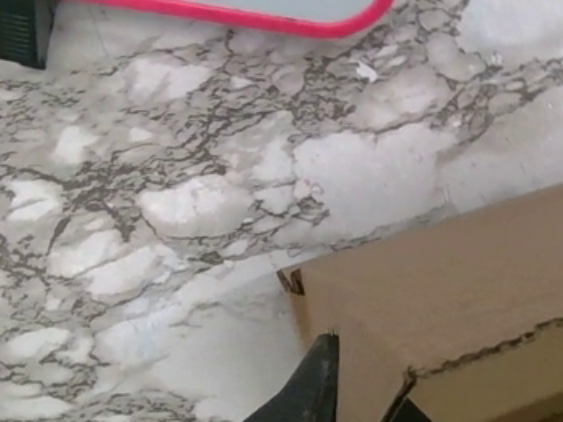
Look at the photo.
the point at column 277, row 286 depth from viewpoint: 267 millimeters
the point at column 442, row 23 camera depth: 277 millimeters
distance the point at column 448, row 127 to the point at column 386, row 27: 46 millimeters
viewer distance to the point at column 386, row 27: 275 millimeters
